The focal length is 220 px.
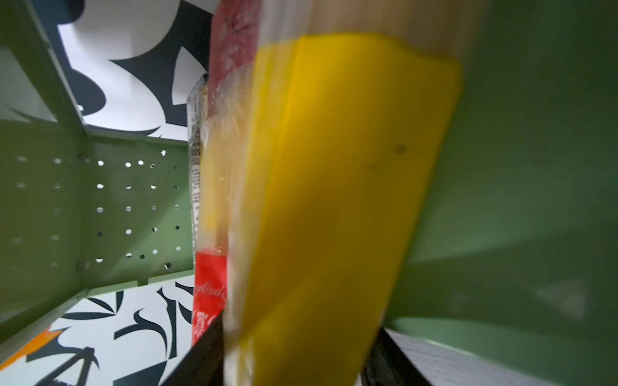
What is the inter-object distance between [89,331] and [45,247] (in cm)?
60.2

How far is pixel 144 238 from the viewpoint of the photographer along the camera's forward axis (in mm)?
307

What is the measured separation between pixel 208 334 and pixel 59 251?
29.2 cm

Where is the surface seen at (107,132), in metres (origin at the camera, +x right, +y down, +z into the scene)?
(-0.248, -0.078, 0.285)

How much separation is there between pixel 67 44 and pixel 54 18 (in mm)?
30

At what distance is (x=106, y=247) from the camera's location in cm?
28.2

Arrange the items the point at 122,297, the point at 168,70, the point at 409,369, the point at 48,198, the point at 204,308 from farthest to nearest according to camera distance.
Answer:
the point at 122,297 → the point at 168,70 → the point at 48,198 → the point at 204,308 → the point at 409,369

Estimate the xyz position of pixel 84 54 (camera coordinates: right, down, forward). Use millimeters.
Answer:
(-269, -168, 274)

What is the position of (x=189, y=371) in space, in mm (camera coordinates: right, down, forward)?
(-30, 47, 61)

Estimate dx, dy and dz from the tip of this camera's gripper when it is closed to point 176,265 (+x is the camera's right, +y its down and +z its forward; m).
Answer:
(-0.176, 0.049, 0.227)

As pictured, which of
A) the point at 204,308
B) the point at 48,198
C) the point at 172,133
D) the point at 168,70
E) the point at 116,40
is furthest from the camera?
the point at 172,133

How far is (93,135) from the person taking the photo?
278 mm

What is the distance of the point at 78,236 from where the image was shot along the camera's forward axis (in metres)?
0.267

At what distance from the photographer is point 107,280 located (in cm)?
27.8

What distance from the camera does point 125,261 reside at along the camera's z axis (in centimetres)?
29.1

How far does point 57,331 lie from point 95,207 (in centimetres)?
60.2

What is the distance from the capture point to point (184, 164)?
0.336m

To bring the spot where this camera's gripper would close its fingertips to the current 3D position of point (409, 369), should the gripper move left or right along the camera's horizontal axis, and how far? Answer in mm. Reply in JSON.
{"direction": "right", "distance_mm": 33}

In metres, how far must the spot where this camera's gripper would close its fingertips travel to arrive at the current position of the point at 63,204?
0.314

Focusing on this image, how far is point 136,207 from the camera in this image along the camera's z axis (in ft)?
0.998

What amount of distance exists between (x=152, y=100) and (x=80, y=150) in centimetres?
12.7

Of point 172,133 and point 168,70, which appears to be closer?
point 168,70

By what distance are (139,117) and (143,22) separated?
159 millimetres

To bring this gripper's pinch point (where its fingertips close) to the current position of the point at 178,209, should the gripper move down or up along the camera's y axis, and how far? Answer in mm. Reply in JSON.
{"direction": "up", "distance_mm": 29}

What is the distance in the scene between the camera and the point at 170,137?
1.435 ft

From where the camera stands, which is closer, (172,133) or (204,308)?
(204,308)

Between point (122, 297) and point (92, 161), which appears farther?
point (122, 297)
